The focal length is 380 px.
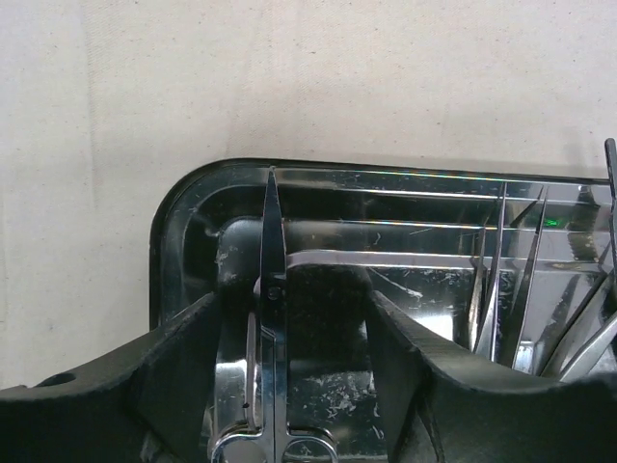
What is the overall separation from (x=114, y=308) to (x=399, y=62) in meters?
0.148

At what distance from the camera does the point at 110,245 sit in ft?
0.478

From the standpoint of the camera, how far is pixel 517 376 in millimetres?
68

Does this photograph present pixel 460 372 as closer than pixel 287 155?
Yes

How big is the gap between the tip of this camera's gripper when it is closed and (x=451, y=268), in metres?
0.064

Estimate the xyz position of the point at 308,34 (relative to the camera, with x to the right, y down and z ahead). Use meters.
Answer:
(-0.003, -0.076, 0.141)

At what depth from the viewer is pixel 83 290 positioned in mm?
147

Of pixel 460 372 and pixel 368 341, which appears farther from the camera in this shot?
pixel 368 341

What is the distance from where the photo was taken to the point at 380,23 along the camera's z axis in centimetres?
14.2

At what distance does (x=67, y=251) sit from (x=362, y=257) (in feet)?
0.377

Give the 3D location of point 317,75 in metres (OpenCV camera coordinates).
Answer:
(0.001, -0.061, 0.143)

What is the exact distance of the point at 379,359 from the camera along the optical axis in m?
0.118

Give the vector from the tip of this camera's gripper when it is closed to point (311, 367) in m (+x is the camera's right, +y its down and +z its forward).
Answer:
(0.007, 0.028, 0.001)

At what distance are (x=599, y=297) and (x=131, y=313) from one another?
19.1cm

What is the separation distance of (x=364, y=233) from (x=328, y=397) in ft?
0.223

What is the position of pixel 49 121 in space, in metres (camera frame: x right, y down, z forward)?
(-0.100, -0.043, 0.140)

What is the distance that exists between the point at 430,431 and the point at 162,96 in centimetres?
13.9

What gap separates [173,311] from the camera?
0.473 feet

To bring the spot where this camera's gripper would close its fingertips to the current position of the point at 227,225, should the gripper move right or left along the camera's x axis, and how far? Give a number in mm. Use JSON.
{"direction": "left", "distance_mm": 25}

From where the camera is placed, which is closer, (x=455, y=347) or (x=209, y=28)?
(x=455, y=347)

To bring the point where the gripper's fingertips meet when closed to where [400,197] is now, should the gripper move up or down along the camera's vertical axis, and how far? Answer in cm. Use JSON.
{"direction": "up", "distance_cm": 3.9}

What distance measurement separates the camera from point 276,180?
5.38 inches

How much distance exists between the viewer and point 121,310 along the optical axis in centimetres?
14.8

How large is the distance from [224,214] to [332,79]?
66mm

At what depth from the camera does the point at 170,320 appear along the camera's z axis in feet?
0.364
